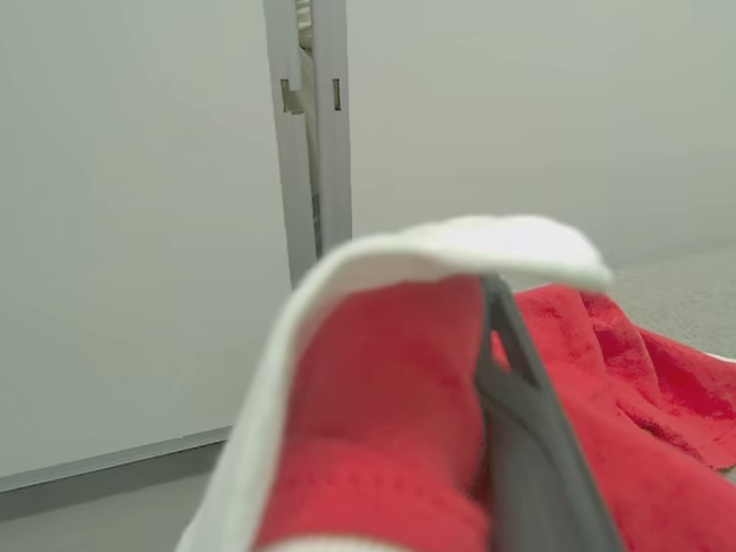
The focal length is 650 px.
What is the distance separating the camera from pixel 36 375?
785 millimetres

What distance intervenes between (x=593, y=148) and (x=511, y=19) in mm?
226

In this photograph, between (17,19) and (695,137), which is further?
(695,137)

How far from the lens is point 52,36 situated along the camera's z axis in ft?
2.07

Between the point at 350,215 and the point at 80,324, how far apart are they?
0.33 metres

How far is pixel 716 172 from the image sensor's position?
949 millimetres

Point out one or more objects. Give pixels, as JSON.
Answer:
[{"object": "jersey", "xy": [356, 502]}]

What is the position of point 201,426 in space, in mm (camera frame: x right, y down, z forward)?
(-214, 196, 886)

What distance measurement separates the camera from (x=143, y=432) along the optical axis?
0.86 metres

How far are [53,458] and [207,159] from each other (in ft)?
1.38

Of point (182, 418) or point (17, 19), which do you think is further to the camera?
point (182, 418)

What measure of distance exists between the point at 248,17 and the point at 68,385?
0.47 metres

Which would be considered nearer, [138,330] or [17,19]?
[17,19]

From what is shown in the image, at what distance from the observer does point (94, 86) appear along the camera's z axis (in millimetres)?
662

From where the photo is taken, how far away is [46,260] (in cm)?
72.7

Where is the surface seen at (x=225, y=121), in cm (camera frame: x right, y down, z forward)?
(-15.3, -16.8, 71.4)

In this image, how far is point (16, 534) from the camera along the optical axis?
2.497ft

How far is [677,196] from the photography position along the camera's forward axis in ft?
3.10
